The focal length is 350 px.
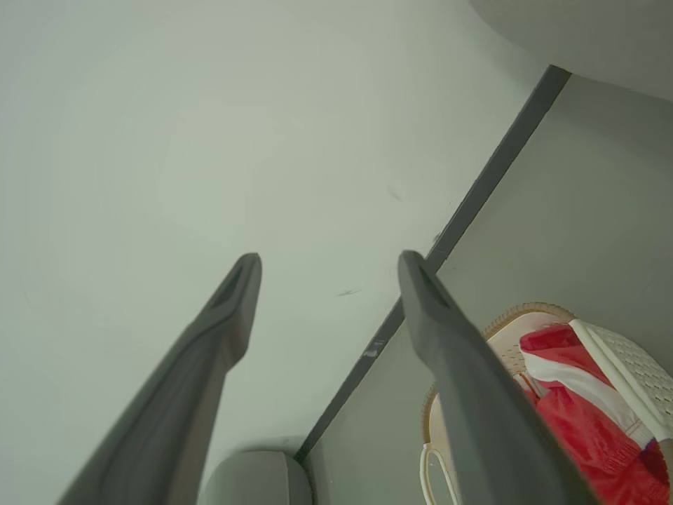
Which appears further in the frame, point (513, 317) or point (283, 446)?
point (283, 446)

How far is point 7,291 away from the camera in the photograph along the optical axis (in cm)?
61.4

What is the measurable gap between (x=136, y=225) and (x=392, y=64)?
48.9cm

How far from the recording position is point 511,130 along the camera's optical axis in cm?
58.8

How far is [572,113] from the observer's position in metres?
0.536

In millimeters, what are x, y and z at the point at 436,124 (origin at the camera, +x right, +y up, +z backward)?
(161, 205, -560)

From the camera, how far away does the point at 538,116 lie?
0.580 meters

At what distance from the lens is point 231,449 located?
3.876ft

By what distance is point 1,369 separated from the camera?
0.739m

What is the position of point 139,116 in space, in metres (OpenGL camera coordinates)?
(-0.281, 0.195, -0.470)

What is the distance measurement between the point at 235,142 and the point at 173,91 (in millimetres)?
108

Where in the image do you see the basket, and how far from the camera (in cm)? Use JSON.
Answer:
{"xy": [668, 392], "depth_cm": 31.1}

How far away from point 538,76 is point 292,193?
1.389 ft

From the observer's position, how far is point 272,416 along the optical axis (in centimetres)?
107.9

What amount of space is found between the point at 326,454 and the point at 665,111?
114.1 cm

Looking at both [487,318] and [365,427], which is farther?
[365,427]

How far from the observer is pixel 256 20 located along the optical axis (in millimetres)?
425

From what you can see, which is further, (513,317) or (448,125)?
(448,125)
